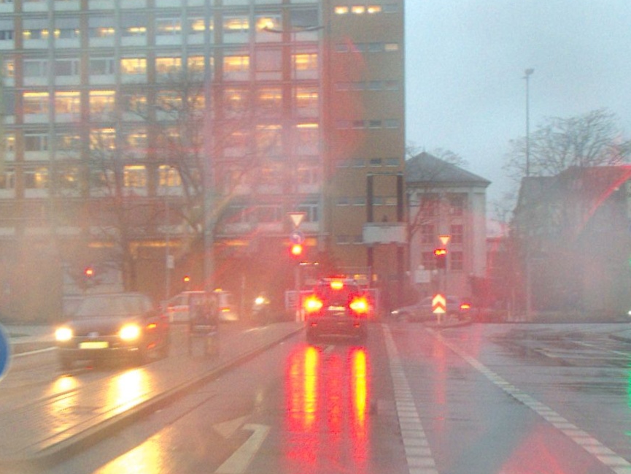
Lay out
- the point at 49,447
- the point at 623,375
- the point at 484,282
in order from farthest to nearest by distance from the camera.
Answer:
the point at 484,282 → the point at 623,375 → the point at 49,447

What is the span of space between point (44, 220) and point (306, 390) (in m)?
41.6

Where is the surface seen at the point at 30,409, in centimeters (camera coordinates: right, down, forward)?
(-249, 143, 1011)

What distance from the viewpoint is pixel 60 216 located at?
33.6 ft

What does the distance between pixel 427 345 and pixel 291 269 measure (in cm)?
665

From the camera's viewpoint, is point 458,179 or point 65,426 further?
point 458,179

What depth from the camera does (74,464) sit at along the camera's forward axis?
397 inches

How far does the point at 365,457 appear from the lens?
5067 cm

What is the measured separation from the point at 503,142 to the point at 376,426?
13.6 metres

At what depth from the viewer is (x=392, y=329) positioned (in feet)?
167

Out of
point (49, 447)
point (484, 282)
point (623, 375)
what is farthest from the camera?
point (484, 282)

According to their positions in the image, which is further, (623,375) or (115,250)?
(623,375)

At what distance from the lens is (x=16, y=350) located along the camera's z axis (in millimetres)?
10093

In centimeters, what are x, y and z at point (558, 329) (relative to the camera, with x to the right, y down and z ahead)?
(875, 320, 4321)

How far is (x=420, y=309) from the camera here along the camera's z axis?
167 feet

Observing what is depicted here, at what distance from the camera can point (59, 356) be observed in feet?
33.6

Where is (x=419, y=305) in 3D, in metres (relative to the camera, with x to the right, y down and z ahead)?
(4.45, 2.81, 50.90)

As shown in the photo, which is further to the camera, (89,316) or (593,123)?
(593,123)

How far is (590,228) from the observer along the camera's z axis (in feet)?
142

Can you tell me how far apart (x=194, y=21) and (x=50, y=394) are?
3372 millimetres

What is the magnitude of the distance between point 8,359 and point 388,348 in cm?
4149

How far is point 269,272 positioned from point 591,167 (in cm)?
1496

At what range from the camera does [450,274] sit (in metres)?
50.8
